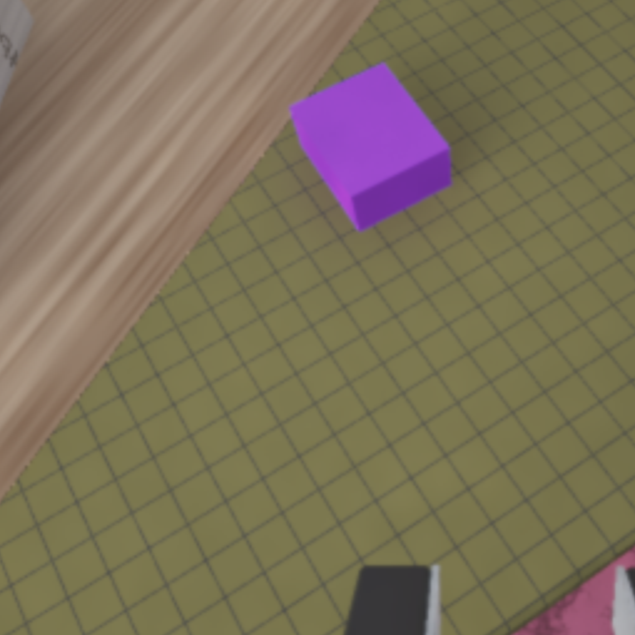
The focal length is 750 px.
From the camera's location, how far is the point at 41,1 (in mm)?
278

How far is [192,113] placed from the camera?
243 millimetres

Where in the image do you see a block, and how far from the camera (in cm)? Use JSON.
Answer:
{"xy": [372, 145], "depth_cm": 20.5}

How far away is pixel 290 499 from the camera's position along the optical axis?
0.591 ft

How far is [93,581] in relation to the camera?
0.181 m

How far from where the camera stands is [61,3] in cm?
27.6

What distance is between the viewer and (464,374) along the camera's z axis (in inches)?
7.31
